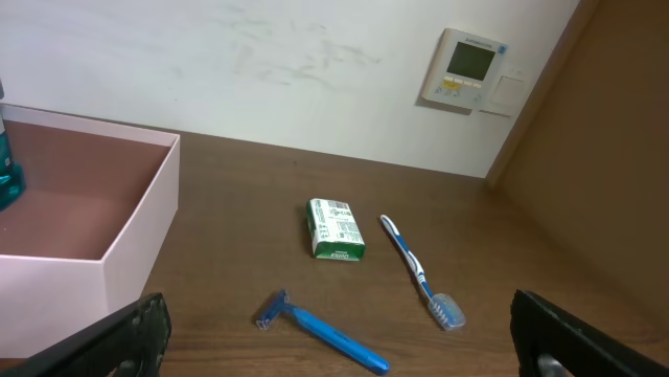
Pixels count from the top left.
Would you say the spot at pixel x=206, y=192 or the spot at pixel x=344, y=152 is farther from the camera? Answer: The spot at pixel x=344, y=152
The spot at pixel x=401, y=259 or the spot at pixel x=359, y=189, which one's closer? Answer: The spot at pixel x=401, y=259
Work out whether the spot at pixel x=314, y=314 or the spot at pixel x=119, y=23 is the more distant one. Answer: The spot at pixel x=119, y=23
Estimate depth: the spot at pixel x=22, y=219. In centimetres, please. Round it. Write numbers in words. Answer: Thirty-two centimetres
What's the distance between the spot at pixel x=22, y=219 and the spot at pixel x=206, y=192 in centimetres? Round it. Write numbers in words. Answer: Eighteen centimetres
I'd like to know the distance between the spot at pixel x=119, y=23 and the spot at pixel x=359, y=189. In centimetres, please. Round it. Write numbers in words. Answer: Forty-three centimetres
